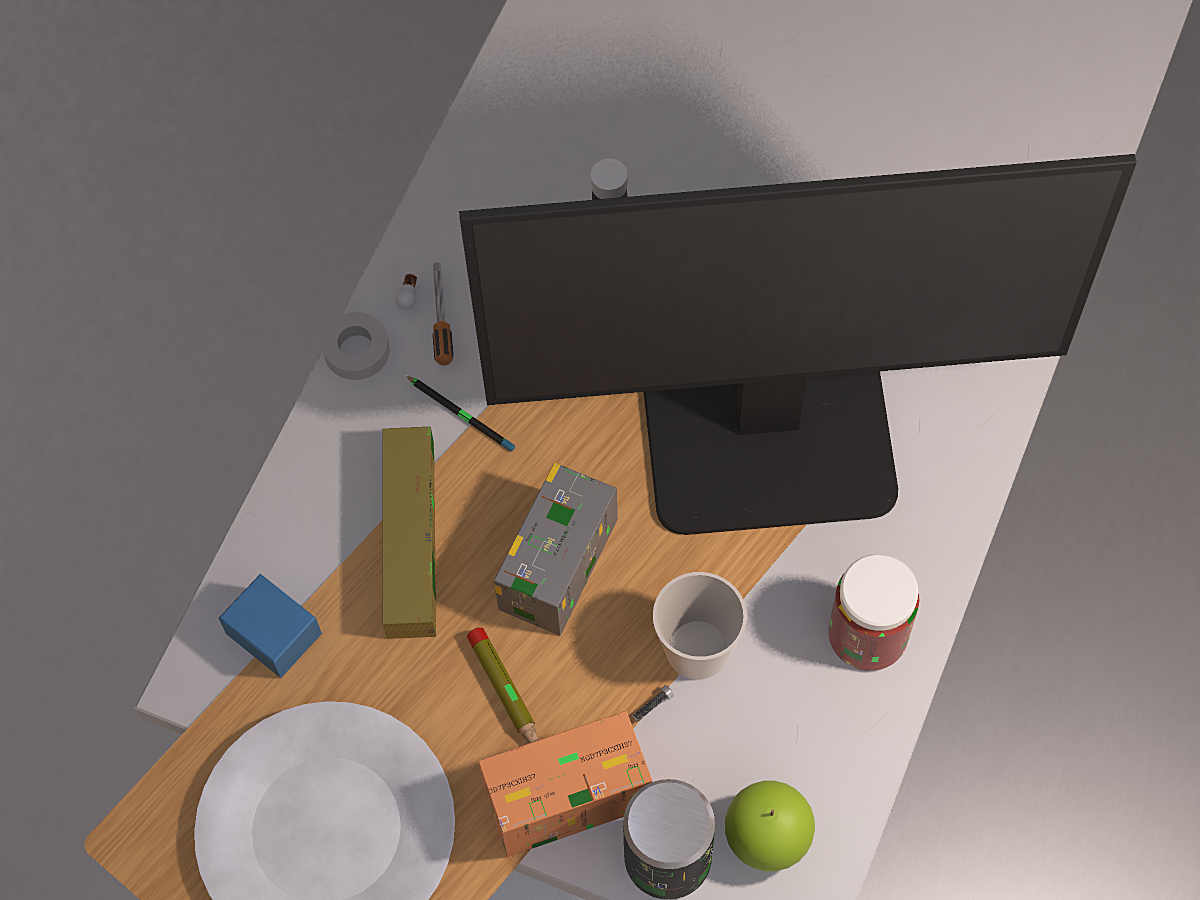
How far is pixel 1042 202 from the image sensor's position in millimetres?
1710

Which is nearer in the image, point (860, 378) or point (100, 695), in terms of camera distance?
point (860, 378)

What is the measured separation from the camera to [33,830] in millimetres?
2620

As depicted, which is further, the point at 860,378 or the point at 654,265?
the point at 860,378

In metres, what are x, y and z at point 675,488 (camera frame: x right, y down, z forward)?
(0.068, 0.035, 2.042)

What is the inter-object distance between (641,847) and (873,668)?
291 mm

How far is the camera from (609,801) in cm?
186.7

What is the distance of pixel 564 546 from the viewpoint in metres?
1.95

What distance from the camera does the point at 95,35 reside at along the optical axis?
3.09 m

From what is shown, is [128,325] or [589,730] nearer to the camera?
[589,730]

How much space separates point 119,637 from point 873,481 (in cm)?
108.7

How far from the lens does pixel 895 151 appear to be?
2202 mm

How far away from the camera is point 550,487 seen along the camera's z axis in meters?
1.98

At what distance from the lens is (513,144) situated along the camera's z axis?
221.4 cm

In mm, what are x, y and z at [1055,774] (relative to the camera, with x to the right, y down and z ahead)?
(530, 378, 2625)

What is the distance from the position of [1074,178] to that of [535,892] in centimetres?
122.0

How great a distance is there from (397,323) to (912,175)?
24.92 inches

